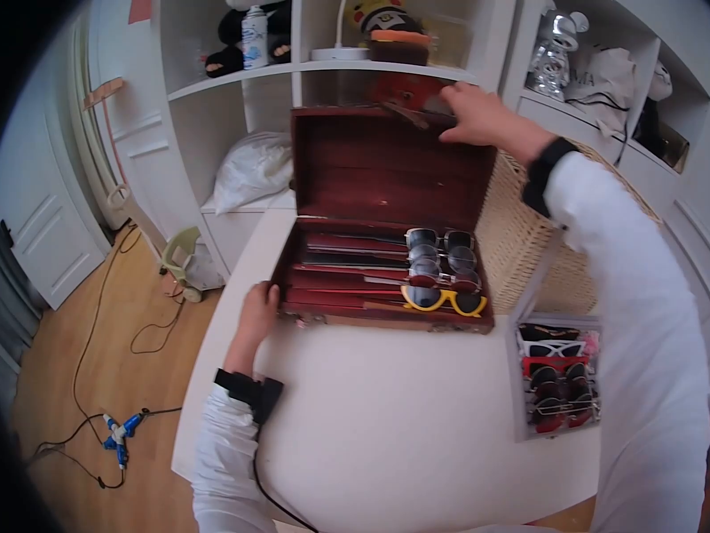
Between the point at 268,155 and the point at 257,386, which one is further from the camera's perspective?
the point at 268,155

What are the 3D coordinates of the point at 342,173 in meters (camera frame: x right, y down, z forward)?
(-0.031, -0.203, 0.573)

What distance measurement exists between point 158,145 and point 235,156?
23.9 centimetres

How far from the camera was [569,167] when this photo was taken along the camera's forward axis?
0.530ft

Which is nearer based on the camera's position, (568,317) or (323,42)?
(568,317)

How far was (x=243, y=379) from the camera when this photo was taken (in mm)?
315

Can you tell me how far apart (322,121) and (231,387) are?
53.9 centimetres

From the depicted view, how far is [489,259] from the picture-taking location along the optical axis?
44.1cm

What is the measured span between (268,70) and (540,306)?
28.27 inches

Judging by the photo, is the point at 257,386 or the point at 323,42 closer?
the point at 257,386

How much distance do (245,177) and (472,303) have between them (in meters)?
0.612

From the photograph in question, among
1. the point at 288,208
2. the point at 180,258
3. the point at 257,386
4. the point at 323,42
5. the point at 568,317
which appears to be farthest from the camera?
the point at 180,258

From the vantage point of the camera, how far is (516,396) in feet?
1.100

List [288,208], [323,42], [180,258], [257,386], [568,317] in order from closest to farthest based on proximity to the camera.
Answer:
1. [257,386]
2. [568,317]
3. [323,42]
4. [288,208]
5. [180,258]

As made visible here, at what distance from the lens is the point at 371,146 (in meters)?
0.556

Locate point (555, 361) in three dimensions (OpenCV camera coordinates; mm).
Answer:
(325, 157, 338)

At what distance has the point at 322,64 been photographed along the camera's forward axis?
0.408 metres

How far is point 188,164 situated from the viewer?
776 millimetres

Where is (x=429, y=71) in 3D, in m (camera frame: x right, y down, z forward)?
(0.122, -0.367, 0.398)

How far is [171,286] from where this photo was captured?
1.404 metres

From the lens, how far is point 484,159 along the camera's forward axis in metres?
0.549

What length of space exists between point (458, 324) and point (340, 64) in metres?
0.501

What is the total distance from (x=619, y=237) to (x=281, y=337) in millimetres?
445
